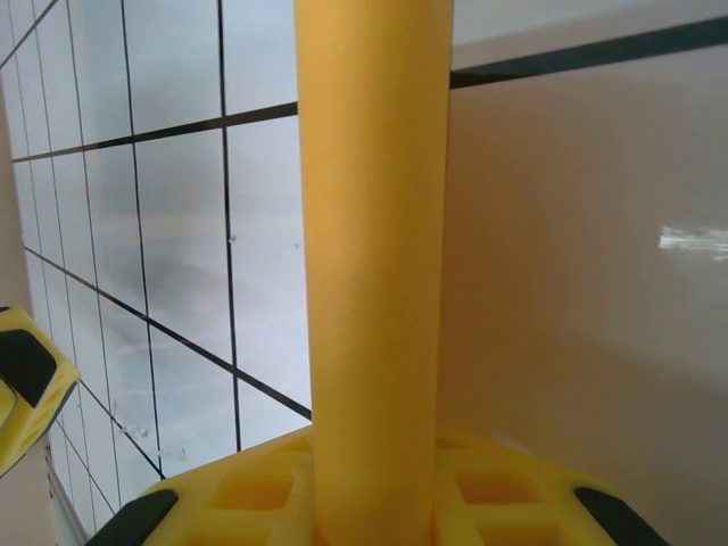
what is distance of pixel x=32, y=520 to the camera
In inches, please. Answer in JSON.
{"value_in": 25.1}
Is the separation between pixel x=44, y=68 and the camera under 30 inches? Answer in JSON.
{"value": true}
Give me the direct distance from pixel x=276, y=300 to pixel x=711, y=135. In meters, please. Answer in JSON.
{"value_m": 0.127}
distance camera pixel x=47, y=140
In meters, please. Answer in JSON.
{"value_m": 0.381}
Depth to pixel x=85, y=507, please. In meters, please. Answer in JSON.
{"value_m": 0.476}
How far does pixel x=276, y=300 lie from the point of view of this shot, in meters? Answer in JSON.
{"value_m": 0.159}
